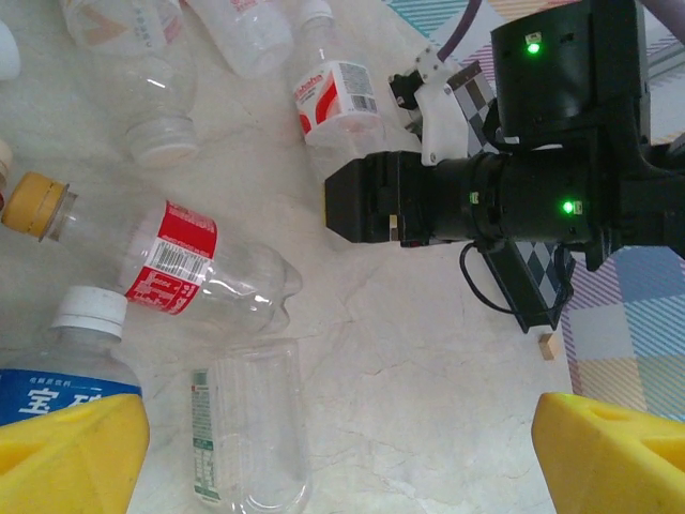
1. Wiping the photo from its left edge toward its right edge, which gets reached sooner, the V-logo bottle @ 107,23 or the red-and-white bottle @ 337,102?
The V-logo bottle
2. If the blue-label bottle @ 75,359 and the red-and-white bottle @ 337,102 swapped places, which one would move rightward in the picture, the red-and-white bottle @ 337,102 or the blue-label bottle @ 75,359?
The blue-label bottle
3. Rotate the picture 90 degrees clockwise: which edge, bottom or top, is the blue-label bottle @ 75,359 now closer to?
Top
